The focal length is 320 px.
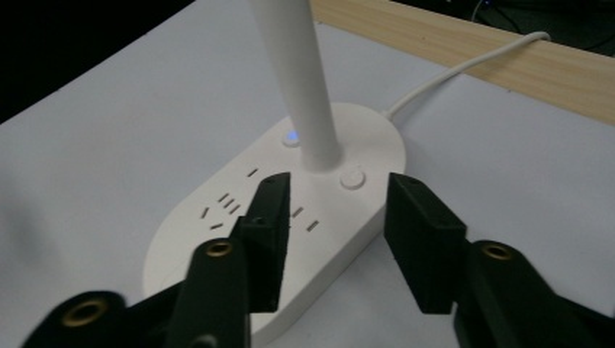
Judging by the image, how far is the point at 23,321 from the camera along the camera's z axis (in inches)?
8.47

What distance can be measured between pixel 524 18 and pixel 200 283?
1.657 metres

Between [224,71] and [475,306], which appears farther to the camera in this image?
[224,71]

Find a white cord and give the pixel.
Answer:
(461,67)

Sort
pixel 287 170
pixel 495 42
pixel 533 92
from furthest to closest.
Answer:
pixel 495 42
pixel 533 92
pixel 287 170

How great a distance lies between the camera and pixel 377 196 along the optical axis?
0.175 metres

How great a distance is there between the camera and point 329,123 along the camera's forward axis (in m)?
0.168

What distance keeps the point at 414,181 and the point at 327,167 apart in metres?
0.096

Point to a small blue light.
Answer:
(290, 135)

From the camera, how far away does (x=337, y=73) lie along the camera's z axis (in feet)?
0.941

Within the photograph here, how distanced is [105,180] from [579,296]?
0.339 meters

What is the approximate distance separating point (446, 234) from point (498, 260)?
11 mm

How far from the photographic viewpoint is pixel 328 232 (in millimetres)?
169

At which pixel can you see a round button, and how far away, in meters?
(353,179), 0.182 meters

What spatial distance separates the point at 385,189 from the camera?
0.176m

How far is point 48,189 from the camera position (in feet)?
0.941

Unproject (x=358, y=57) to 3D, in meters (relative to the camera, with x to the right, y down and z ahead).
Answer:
(0.048, -0.108, 0.292)

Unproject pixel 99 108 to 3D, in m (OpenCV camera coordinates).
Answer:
(-0.228, -0.072, 0.344)

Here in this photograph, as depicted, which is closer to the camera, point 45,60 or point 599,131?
point 599,131

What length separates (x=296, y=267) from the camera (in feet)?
0.531
